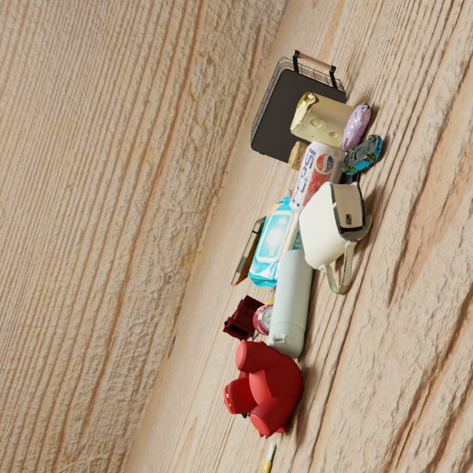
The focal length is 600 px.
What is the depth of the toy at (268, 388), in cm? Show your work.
Edges: (294, 360), (260, 436)
True size ≈ 14.4 cm
Apparent size = √((294 - 260)² + (436 - 360)²) = 83 px
Distance = focal length × true size / apparent size = 600 × 14.4 / 83 = 104.1 cm
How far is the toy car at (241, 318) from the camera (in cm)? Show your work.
Edges: (254, 298), (234, 337)
True size ≈ 10.6 cm
Apparent size = √((254 - 234)² + (337 - 298)²) = 44 px
Distance = focal length × true size / apparent size = 600 × 10.6 / 44 = 144.5 cm
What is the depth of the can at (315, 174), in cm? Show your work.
Edges: (320, 142), (298, 211)
True size ≈ 13.6 cm
Apparent size = √((320 - 298)² + (211 - 142)²) = 72 px
Distance = focal length × true size / apparent size = 600 × 13.6 / 72 = 113.3 cm
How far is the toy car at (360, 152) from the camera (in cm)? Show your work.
Edges: (343, 169), (382, 141)
True size ≈ 8.5 cm
Apparent size = √((382 - 343)² + (169 - 141)²) = 48 px
Distance = focal length × true size / apparent size = 600 × 8.5 / 48 = 106.2 cm
